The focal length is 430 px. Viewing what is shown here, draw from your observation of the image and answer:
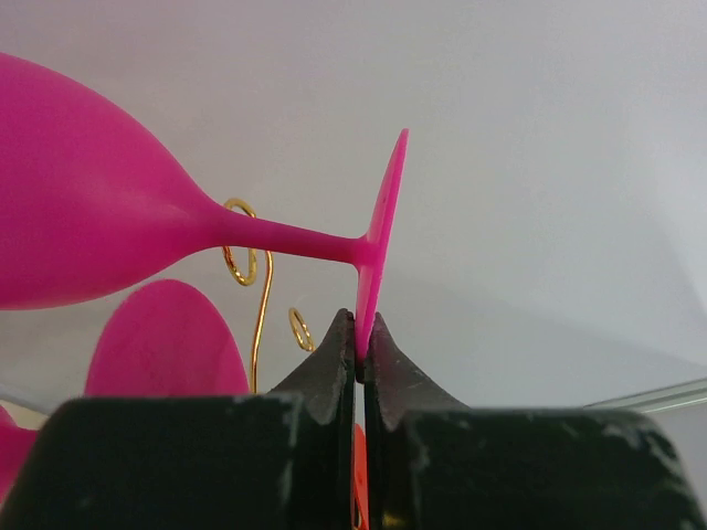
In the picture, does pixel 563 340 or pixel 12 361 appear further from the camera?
pixel 563 340

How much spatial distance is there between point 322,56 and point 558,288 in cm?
35.1

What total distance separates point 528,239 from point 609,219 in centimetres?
7.4

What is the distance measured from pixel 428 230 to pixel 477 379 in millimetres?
336

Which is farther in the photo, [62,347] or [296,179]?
[62,347]

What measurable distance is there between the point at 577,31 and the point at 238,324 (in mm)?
351

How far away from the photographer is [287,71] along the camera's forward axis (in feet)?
0.759

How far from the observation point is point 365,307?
12.0 centimetres

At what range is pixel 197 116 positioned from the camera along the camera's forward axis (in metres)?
0.245

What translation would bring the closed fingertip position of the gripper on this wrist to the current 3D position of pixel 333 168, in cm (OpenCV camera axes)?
(-1.8, -8.4, 13.7)

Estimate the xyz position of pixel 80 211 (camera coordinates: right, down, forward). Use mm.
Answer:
(-76, -15, 117)

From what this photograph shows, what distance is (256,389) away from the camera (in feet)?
1.726

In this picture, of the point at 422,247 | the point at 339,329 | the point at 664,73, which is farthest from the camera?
the point at 422,247

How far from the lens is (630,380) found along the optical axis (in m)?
0.713

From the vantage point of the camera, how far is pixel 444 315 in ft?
1.509

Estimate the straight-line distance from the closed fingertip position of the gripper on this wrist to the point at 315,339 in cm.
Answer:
31.5

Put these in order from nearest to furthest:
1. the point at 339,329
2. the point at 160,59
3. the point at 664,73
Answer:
the point at 339,329
the point at 160,59
the point at 664,73

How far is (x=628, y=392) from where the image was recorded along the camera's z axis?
758 millimetres

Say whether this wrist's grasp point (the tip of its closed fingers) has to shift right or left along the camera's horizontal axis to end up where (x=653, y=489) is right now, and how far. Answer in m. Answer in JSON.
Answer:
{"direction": "right", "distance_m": 0.019}

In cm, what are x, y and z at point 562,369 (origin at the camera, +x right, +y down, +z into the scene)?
(29.9, 15.2, 63.0)

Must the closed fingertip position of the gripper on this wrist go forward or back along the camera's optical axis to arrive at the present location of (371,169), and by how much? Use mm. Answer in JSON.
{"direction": "forward", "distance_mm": 143}

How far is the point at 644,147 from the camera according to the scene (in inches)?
12.79

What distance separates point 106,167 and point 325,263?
0.247m

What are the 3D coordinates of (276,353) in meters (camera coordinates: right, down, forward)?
(-0.090, 0.096, 0.470)

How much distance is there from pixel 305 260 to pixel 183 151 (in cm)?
13.0

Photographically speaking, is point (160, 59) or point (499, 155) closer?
point (160, 59)

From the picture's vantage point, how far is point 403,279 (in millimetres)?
398
